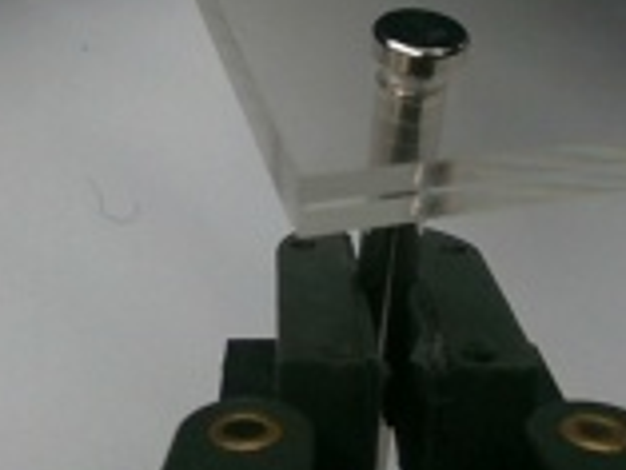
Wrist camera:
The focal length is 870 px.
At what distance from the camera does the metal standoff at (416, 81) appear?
8.1 centimetres

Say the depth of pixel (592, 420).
7.3 centimetres

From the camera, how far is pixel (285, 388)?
7.7 centimetres

